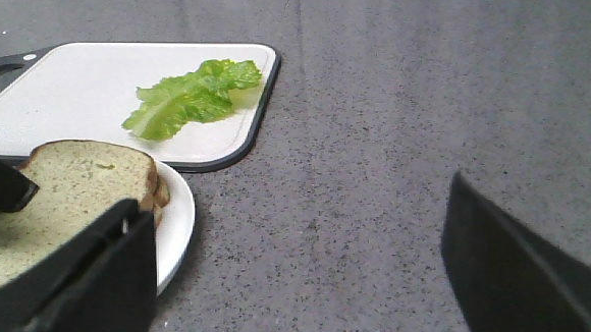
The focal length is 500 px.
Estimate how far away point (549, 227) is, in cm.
36.4
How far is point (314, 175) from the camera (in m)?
0.43
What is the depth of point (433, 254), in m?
0.35
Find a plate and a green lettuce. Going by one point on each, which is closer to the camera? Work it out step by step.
Plate: pixel (175, 217), depth ≈ 37.2 cm
Green lettuce: pixel (193, 98), depth ≈ 51.0 cm
Compare the depths: 37.2 < 51.0
Answer: plate
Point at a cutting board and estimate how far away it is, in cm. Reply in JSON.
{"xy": [66, 90], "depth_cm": 57.2}
